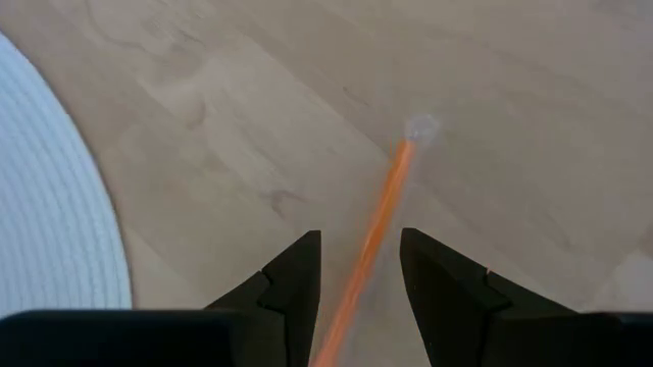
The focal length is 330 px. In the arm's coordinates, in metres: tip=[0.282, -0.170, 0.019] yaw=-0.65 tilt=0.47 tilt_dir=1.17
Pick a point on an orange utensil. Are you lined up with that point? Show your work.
Orange utensil: at (378, 220)
Going straight down, the gripper lands at: (361, 237)
Gap right in the image ≈ 0.007 m
Gap up in the image ≈ 0.006 m
Image right, in the arm's axes = (cos(yaw), sin(yaw)) = (cos(-0.65), sin(-0.65)) = (0.796, -0.605)
Image up, in the arm's axes = (-sin(yaw), cos(yaw)) = (0.605, 0.796)
Move = gap right × image right + gap up × image up = 0.007 × (0.796, -0.605) + 0.006 × (0.605, 0.796) = (0.009, 0.001) m
New position = tip + move = (0.282, -0.170) + (0.009, 0.001) = (0.291, -0.169) m
Length of the move = √(0.009² + 0.001²) = 0.009 m
Lined up (within 0.02 m)? 0.009 < 0.02, so yes
